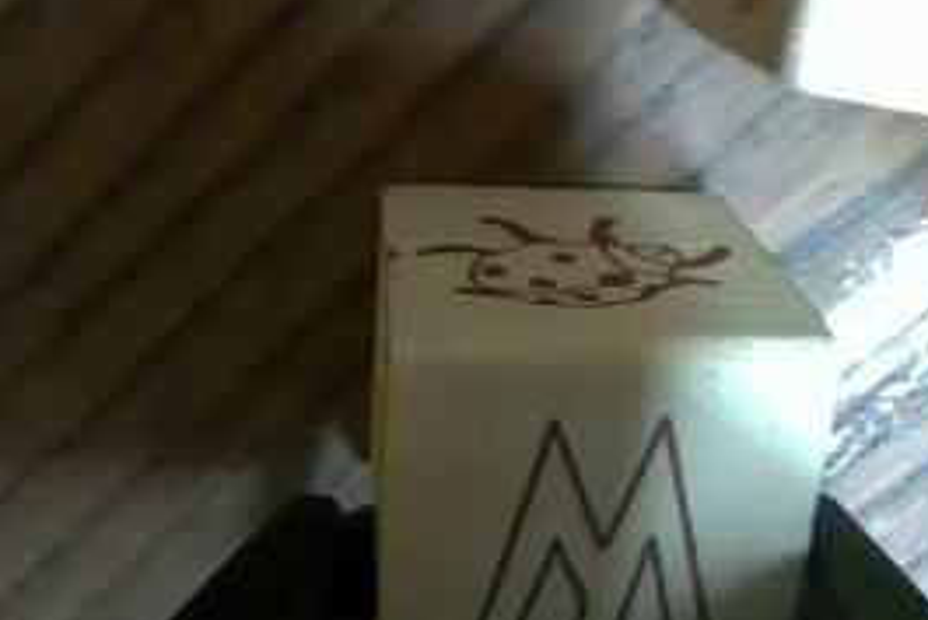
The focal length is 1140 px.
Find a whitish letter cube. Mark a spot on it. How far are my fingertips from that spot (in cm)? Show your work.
Where the fingertips would meet: at (521, 559), depth ≈ 9.5 cm
Whitish letter cube: at (604, 362), depth ≈ 7.6 cm
Forward = object depth - fingertip depth = 7.6 - 9.5 = -1.9 cm
Right of the fingertips ≈ 0.6 cm
Down from the fingertips ≈ -2.0 cm
Distance = √(forward² + right² + down²) = √((-1.9)² + 0.6² + (-2.0)²) = 2.8 cm
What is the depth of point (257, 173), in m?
0.098
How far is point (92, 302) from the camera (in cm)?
9.9
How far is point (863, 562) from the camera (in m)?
0.078
